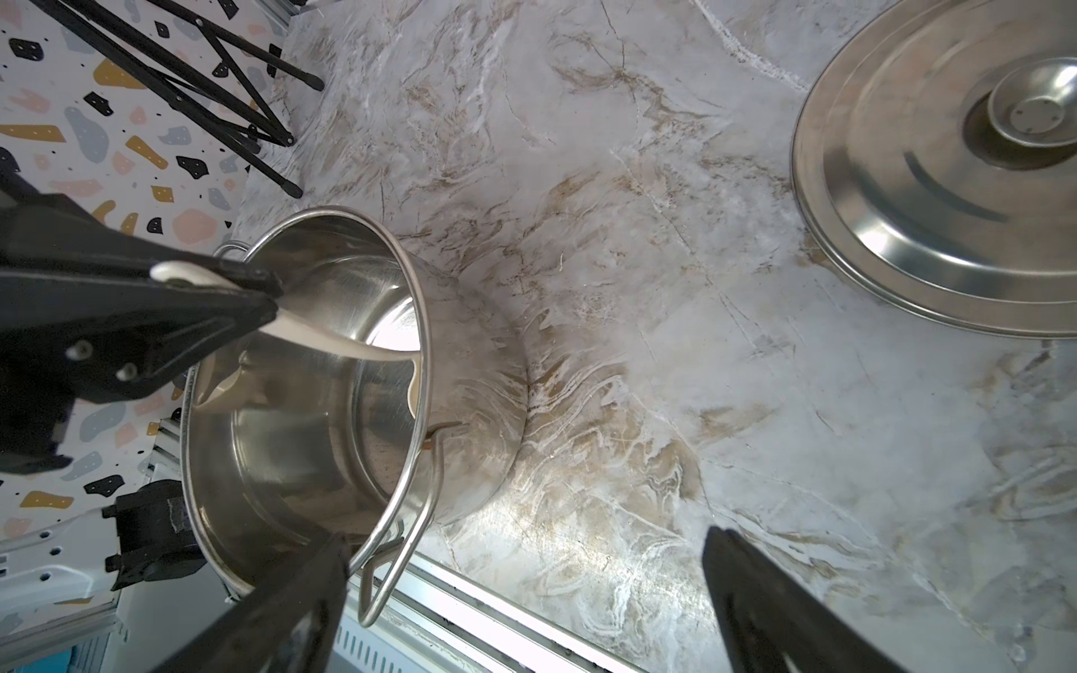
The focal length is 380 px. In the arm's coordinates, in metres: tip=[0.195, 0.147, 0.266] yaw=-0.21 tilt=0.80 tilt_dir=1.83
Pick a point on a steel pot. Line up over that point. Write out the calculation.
Steel pot: at (312, 461)
Going straight down, the gripper lands at: (660, 466)
Error right in the picture ≈ -0.351 m
Error up in the picture ≈ -0.005 m
Picture right, in the arm's axes = (cos(yaw), sin(yaw)) = (cos(-0.21), sin(-0.21)) = (0.978, -0.208)
Picture up, in the arm's axes = (-sin(yaw), cos(yaw)) = (0.208, 0.978)
Move = error right × picture right + error up × picture up = -0.351 × (0.978, -0.208) + (-0.005) × (0.208, 0.978) = (-0.344, 0.068) m
Goal = tip + move = (0.195, 0.147) + (-0.344, 0.068) = (-0.149, 0.215) m
Distance to move = √((-0.344)² + 0.068²) = 0.351 m
Lined up already (within 0.02 m)? 0.351 ≥ 0.02, so no
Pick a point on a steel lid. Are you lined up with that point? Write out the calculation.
Steel lid: at (937, 199)
Going straight down, the gripper lands at: (660, 466)
Error right in the picture ≈ 0.199 m
Error up in the picture ≈ 0.174 m
Picture right, in the arm's axes = (cos(yaw), sin(yaw)) = (cos(-0.21), sin(-0.21)) = (0.978, -0.208)
Picture up, in the arm's axes = (-sin(yaw), cos(yaw)) = (0.208, 0.978)
Move = error right × picture right + error up × picture up = 0.199 × (0.978, -0.208) + 0.174 × (0.208, 0.978) = (0.231, 0.129) m
Goal = tip + move = (0.195, 0.147) + (0.231, 0.129) = (0.426, 0.276) m
Distance to move = √(0.231² + 0.129²) = 0.265 m
Lined up (within 0.02 m)? 0.265 ≥ 0.02, so no
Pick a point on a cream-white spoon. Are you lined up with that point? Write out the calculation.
Cream-white spoon: at (289, 328)
Going straight down, the gripper lands at: (660, 466)
Error right in the picture ≈ -0.137 m
Error up in the picture ≈ 0.071 m
Picture right, in the arm's axes = (cos(yaw), sin(yaw)) = (cos(-0.21), sin(-0.21)) = (0.978, -0.208)
Picture up, in the arm's axes = (-sin(yaw), cos(yaw)) = (0.208, 0.978)
Move = error right × picture right + error up × picture up = -0.137 × (0.978, -0.208) + 0.071 × (0.208, 0.978) = (-0.119, 0.098) m
Goal = tip + move = (0.195, 0.147) + (-0.119, 0.098) = (0.076, 0.245) m
Distance to move = √((-0.119)² + 0.098²) = 0.154 m
Lined up (within 0.02 m)? 0.154 ≥ 0.02, so no
